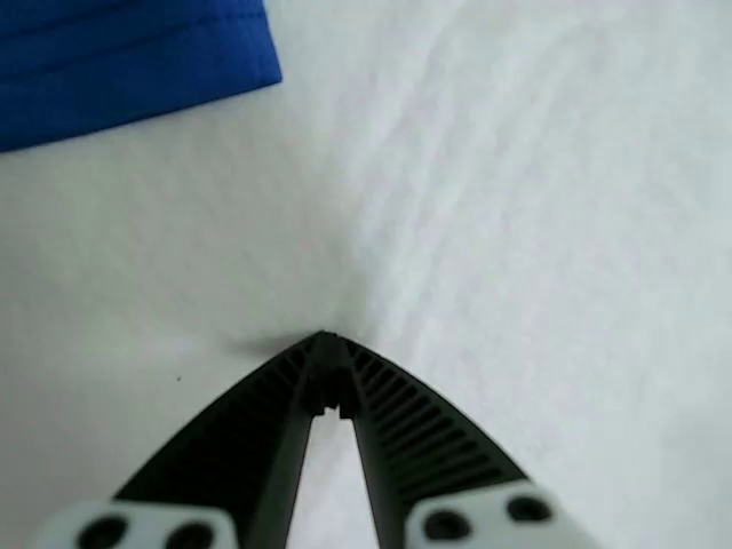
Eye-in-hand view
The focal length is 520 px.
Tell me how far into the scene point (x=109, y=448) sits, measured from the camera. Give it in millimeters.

131 mm.

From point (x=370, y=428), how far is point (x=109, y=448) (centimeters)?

7.8 cm.

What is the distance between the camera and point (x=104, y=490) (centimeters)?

13.5 cm.

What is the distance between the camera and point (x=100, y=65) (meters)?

0.102 m.

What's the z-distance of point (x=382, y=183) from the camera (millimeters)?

112 mm.

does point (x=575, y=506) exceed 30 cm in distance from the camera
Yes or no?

No.

